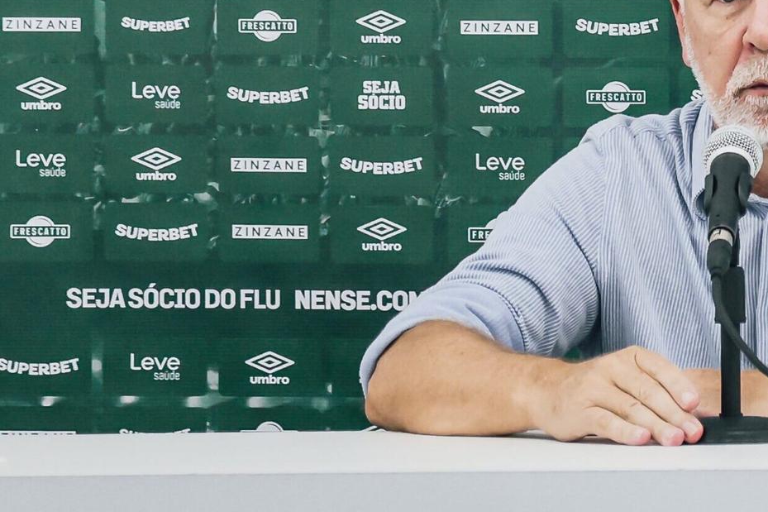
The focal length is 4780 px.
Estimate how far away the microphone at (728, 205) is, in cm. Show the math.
Edge pixels: (743, 127), (710, 273)
Real size across the line of sight ≈ 11.4 cm
Apparent size = √((743 − 710)² + (273 − 127)²) = 150 px
Depth = focal length × real size ÷ apparent size = 4780 × 11.4 ÷ 150 = 363.3 cm
